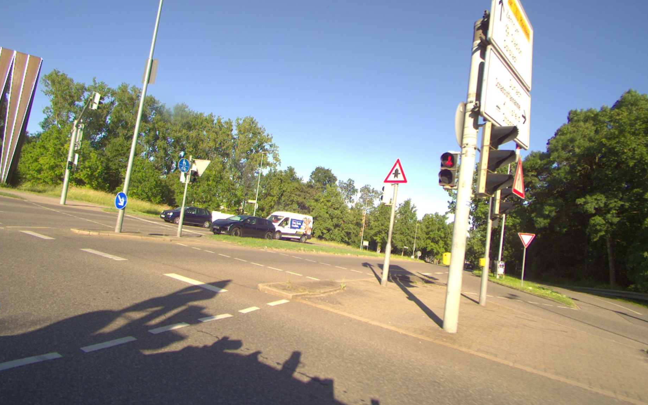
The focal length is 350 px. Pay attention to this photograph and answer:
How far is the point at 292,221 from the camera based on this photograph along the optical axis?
2974 cm

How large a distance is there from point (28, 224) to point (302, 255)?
10351mm

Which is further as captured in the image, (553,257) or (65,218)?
(553,257)

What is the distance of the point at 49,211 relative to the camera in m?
18.2

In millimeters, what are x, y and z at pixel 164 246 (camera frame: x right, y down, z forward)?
(-5113, 1367, 11062)

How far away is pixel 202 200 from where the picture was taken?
69.8m

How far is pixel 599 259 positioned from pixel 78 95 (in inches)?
3620

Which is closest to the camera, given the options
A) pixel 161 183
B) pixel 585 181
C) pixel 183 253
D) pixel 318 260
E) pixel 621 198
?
pixel 183 253

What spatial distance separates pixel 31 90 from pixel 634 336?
43.9 meters

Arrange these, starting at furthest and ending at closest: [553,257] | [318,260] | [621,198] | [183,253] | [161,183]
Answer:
[161,183], [553,257], [621,198], [318,260], [183,253]

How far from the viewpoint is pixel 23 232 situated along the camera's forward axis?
9.69m

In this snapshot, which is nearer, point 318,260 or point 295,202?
point 318,260

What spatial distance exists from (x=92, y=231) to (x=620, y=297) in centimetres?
2657

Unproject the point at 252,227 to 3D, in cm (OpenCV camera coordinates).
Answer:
(-444, 152, 2153)

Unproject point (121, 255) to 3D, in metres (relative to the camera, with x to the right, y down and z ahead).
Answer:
(-4.78, 1.22, 8.16)

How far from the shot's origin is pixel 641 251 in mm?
18995

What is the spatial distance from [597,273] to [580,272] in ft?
4.06

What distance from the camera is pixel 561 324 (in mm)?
8291

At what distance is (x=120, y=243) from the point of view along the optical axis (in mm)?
10146

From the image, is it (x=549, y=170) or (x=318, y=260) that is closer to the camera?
(x=318, y=260)

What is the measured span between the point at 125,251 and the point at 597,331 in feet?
38.1

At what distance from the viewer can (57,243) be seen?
861 cm

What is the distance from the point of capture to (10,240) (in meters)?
8.10
